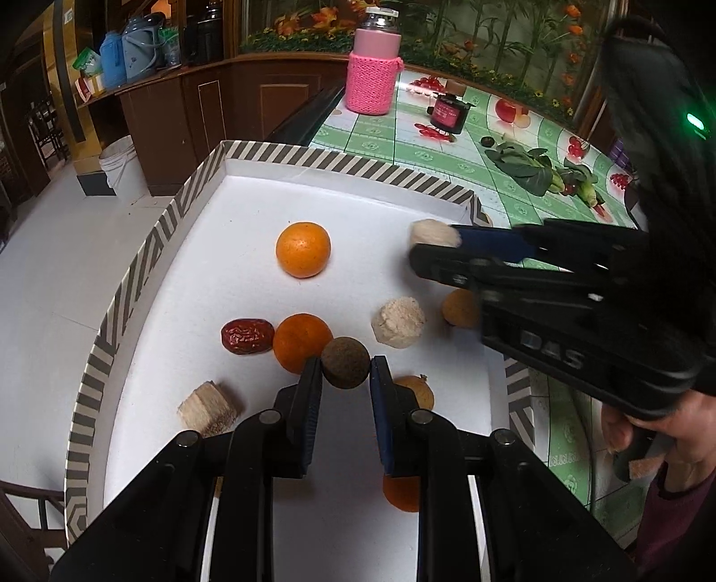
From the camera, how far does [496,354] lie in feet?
0.507

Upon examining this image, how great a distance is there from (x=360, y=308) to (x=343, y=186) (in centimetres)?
11.2

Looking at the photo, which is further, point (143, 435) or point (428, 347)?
point (428, 347)

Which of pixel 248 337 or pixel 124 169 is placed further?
pixel 124 169

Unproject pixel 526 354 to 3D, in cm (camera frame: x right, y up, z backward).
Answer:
(5.3, -1.8, -6.6)

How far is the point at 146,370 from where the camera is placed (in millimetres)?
122

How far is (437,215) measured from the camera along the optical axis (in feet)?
0.761

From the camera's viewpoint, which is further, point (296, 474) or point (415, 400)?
point (415, 400)

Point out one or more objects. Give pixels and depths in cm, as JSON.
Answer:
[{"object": "dark small jar", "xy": [448, 112], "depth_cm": 35.1}, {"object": "dark brown ball", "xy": [346, 361], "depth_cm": 11.7}, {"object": "green checked cloth", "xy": [430, 157], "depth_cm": 31.0}, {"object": "red date", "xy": [246, 336], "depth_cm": 13.2}, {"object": "pink knitted jar", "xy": [374, 76], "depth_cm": 31.2}]

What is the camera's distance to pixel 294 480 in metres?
0.111

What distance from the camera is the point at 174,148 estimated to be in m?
1.068

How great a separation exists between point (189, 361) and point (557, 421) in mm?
249

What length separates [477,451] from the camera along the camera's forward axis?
0.064m

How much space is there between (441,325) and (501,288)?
9.0cm

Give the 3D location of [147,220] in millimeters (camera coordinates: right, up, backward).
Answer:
(-1088, 405, -1199)

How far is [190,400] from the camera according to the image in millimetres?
101

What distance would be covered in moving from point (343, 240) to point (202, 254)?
0.100m

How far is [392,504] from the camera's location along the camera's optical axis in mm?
99
